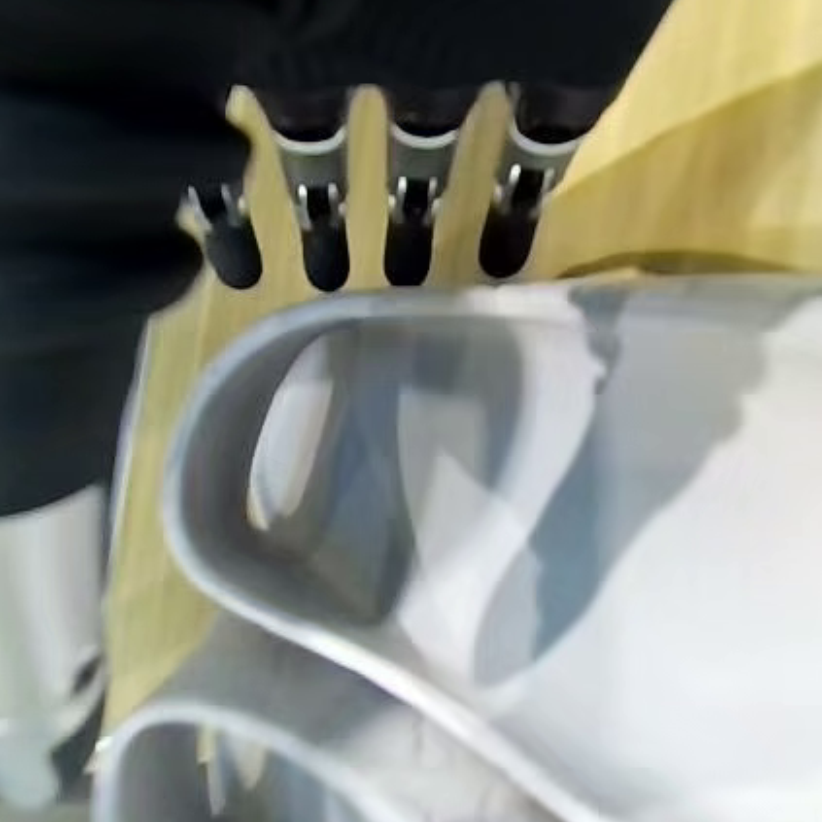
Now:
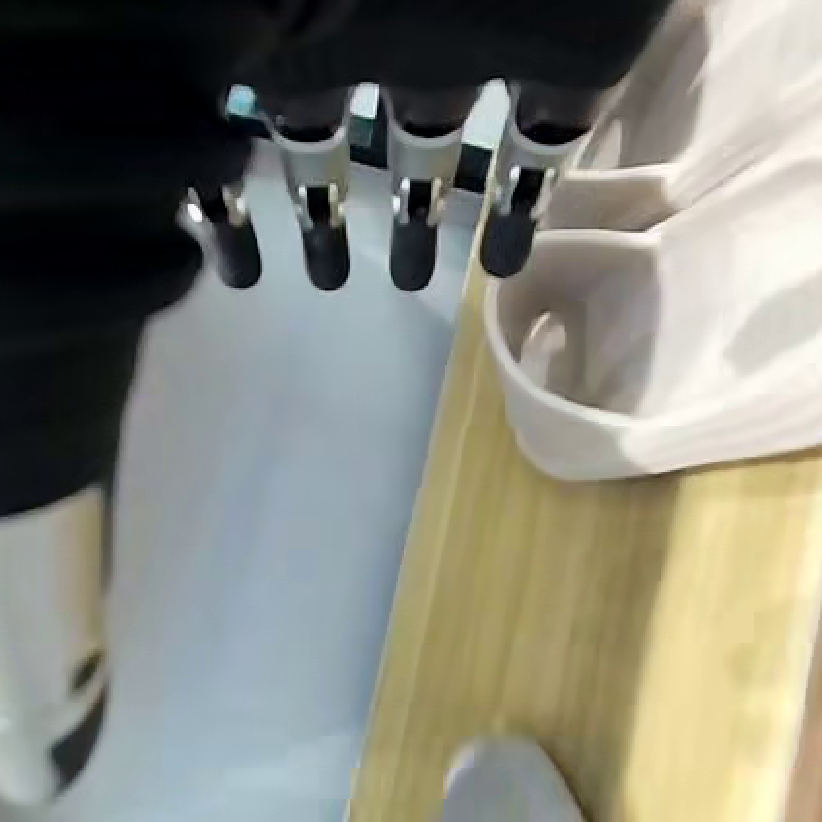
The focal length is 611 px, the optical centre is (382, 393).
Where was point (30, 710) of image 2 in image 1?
on the gripper
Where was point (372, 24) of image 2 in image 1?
on the gripper
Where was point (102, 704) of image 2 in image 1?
on the gripper
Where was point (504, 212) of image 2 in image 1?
on the gripper
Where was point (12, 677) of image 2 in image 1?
on the gripper
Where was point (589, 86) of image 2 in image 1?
on the gripper
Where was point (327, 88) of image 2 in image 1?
on the gripper
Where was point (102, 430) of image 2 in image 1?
on the gripper
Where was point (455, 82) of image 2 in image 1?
on the gripper
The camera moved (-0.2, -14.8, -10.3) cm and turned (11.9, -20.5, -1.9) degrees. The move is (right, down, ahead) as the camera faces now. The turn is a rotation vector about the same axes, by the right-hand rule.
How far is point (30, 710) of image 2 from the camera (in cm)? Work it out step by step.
In image 1: it moves with the camera, so can't triangulate
Estimated depth ≈ 7.5 cm
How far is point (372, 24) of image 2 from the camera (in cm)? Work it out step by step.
In image 1: it moves with the camera, so can't triangulate
Estimated depth ≈ 6.3 cm
